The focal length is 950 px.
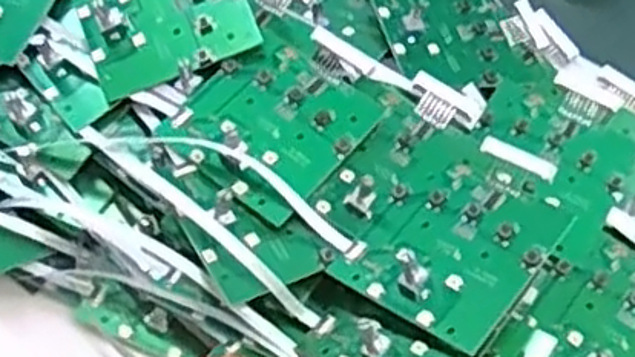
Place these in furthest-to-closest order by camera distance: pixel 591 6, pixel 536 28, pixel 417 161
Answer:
pixel 591 6, pixel 536 28, pixel 417 161

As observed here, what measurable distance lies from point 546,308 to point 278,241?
122 mm

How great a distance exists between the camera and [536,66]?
0.521 metres

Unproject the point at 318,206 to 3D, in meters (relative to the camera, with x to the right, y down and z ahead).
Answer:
(0.000, 0.012, 0.420)

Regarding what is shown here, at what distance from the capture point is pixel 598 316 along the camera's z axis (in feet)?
1.370

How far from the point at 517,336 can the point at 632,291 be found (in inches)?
2.56

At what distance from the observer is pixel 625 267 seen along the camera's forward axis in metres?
0.430

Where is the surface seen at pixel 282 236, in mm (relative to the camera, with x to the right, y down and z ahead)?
(-15, 26, 415)

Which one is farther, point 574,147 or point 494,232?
point 574,147

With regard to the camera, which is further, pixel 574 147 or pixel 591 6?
pixel 591 6

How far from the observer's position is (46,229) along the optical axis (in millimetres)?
450

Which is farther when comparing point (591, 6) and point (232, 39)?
point (591, 6)

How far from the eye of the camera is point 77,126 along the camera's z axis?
450mm

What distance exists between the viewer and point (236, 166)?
426 mm

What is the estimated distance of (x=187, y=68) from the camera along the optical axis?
443mm

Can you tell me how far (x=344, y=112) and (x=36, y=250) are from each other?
0.159 m

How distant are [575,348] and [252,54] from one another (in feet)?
0.657

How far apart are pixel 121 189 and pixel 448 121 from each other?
16.0 cm

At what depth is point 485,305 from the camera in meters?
0.380

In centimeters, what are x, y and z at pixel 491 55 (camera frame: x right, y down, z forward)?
(9.5, -6.7, 51.5)

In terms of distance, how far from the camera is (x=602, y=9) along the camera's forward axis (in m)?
0.590

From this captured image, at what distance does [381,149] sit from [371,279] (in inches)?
2.80

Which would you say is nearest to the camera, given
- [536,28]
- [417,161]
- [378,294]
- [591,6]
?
[378,294]
